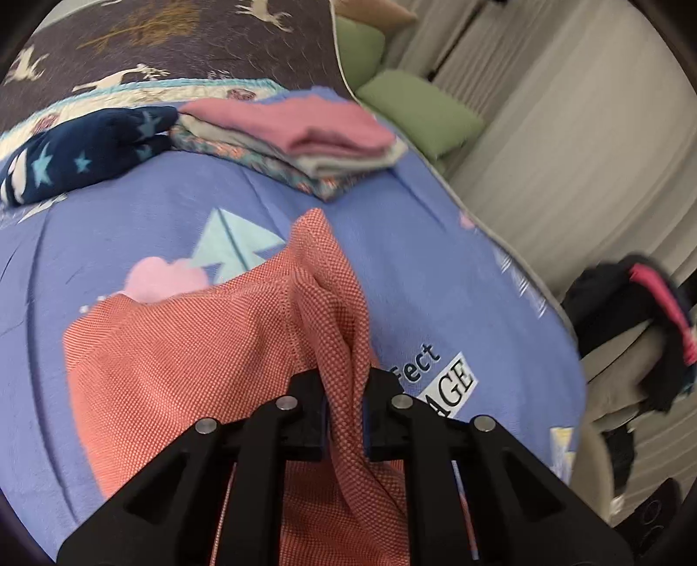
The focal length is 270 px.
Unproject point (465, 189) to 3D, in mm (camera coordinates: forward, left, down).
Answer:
(1072, -539, -421)

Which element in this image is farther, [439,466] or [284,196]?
[284,196]

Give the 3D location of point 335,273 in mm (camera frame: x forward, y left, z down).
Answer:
(120, 5, -4)

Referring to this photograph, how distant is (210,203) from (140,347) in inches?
5.95

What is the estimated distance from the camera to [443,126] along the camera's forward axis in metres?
0.82

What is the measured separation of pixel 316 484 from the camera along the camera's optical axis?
9.6 cm

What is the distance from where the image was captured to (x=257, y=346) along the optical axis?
0.449 feet

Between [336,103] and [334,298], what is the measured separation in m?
0.34

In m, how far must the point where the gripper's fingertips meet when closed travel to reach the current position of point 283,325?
0.04

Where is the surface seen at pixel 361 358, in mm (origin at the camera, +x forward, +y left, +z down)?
(97, -6, 28)

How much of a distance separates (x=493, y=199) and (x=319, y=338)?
1172mm

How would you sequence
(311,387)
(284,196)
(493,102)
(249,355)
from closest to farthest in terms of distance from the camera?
(311,387), (249,355), (284,196), (493,102)

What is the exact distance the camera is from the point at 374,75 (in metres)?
1.04

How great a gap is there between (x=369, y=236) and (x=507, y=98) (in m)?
1.09

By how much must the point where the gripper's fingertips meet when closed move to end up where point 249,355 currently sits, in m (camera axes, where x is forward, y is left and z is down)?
(0.001, 0.051, 0.003)

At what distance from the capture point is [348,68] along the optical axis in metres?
0.91

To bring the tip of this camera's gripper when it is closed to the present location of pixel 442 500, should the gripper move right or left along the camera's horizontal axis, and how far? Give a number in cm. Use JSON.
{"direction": "right", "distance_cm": 2.1}

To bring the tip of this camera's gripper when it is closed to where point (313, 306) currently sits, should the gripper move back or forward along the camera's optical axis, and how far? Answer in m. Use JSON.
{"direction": "back", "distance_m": 0.023}

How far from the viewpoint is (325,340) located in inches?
3.88

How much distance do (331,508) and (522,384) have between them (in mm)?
243

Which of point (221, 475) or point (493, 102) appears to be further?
point (493, 102)

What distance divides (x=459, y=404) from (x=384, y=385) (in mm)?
139

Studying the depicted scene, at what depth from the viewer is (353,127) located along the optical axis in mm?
283

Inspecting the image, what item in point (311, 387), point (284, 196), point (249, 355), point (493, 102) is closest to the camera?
point (311, 387)

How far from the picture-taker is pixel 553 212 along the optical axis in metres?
0.82

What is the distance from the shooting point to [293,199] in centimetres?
25.6
